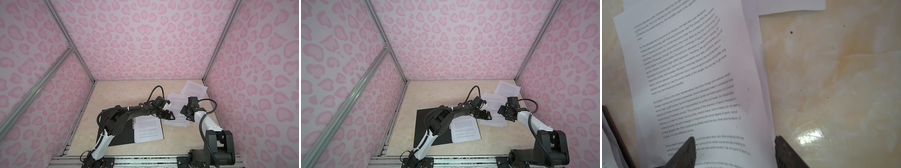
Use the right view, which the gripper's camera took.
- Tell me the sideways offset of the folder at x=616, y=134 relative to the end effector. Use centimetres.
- 19.7 cm left or so.
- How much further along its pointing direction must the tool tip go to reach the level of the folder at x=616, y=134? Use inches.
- Close to 3.0 in.
